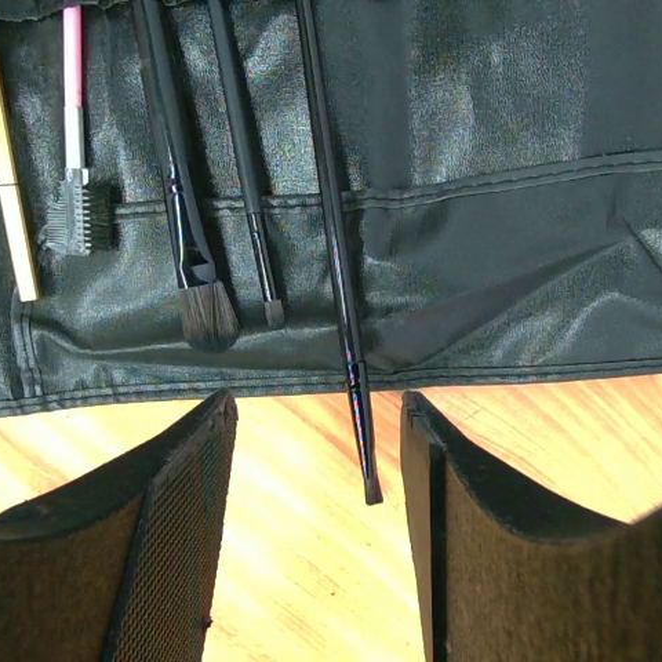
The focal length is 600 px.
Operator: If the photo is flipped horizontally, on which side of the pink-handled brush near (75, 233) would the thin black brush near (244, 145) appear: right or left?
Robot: left
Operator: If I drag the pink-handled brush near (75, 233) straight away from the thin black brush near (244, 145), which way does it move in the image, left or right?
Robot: left
